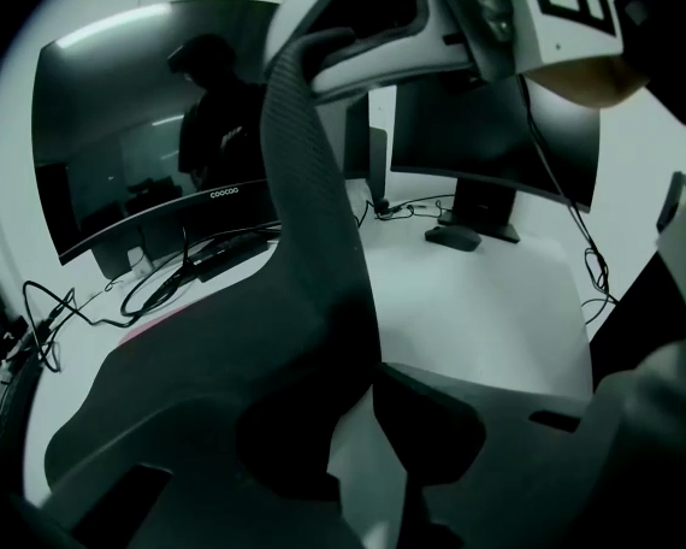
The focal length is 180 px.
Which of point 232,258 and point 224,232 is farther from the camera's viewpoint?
point 224,232

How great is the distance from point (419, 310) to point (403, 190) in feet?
2.216

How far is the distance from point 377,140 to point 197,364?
2.129 ft

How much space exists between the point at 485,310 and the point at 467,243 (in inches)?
6.48

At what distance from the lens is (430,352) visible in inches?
5.20

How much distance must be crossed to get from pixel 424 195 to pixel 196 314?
0.787 meters

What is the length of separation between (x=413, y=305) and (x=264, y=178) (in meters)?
0.300

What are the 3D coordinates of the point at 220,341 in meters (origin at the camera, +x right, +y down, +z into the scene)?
(-0.109, 0.059, 0.141)

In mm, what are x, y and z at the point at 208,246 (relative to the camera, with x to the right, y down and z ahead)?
(-237, -50, 282)

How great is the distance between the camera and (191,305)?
0.184 meters

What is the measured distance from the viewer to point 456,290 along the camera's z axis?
0.647 feet

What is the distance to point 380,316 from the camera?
17.2 centimetres

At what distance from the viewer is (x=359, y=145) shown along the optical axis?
1.145 ft

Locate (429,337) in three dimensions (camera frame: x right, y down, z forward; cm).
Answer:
(7.5, 5.6, 14.5)

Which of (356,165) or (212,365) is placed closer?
(212,365)

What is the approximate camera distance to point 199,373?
0.123m

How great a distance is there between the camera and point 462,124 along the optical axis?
0.319m

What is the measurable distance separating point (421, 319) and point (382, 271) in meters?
0.095

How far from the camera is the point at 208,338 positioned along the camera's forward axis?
0.143 m

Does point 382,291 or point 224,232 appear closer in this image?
point 382,291

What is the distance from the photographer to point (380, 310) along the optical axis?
17.9 centimetres

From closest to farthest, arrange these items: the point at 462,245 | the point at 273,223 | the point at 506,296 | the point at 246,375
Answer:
the point at 246,375 < the point at 506,296 < the point at 462,245 < the point at 273,223

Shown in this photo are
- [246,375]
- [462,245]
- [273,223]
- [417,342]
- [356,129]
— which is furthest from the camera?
[273,223]
